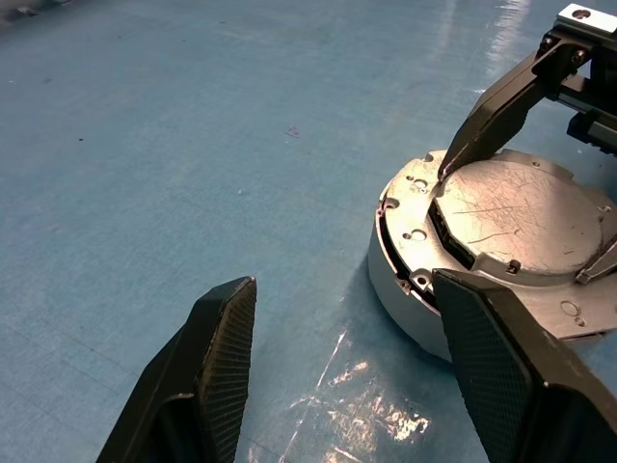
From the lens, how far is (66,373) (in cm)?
13.0

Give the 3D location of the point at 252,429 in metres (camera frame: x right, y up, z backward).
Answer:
(-0.018, -0.064, -0.122)

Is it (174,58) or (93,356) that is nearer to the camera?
(93,356)

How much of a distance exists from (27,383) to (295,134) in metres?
0.171

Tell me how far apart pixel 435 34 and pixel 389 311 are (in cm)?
29.2

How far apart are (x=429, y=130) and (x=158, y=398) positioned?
0.220 meters

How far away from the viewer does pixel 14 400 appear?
124mm

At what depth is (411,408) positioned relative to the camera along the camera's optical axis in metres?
0.129

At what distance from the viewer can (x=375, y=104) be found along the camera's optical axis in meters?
0.251

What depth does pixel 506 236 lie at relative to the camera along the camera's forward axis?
0.405 feet

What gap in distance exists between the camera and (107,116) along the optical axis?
0.226 m

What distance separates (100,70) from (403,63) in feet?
0.723

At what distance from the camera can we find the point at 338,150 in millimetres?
217

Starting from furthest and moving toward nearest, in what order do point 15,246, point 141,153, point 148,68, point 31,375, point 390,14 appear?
1. point 390,14
2. point 148,68
3. point 141,153
4. point 15,246
5. point 31,375

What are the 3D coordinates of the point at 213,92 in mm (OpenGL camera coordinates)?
(-63, 93, -249)

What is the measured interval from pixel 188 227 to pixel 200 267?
0.024 metres

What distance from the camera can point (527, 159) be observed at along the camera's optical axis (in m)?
0.151

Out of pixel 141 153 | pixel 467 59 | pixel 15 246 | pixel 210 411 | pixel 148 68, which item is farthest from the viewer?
pixel 467 59

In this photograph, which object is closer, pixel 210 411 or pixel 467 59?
pixel 210 411

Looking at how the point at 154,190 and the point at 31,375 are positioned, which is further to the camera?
the point at 154,190

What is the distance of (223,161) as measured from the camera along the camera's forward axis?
0.675 ft

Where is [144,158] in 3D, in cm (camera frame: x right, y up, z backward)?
(-8.9, 4.0, -20.4)

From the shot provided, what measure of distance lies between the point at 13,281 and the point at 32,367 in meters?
0.042
